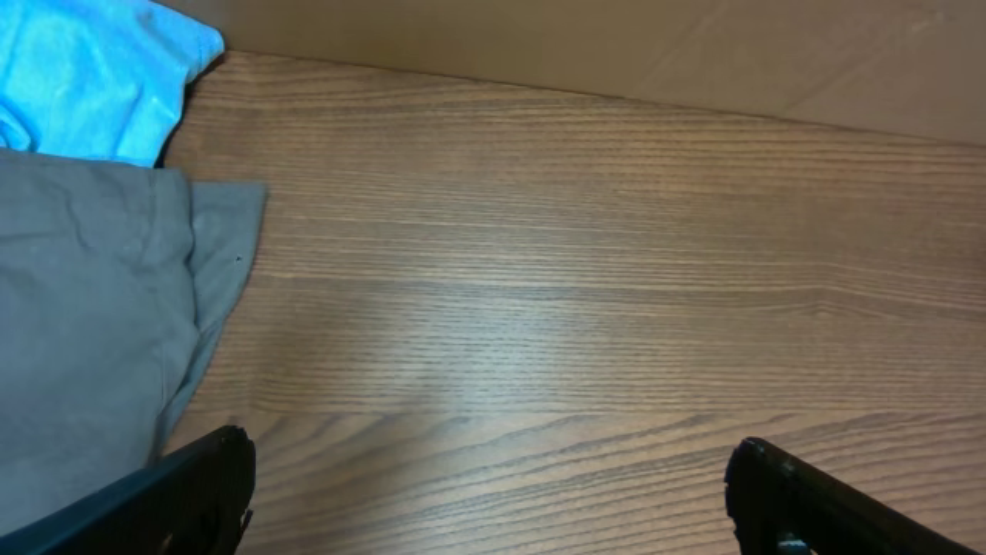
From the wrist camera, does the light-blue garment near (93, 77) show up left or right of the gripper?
Left
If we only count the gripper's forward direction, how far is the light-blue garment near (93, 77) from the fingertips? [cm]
Approximately 26.0 cm
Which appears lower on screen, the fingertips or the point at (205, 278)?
The fingertips
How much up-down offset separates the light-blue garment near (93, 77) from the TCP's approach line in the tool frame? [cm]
4.9 cm up
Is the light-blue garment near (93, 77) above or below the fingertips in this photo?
Above
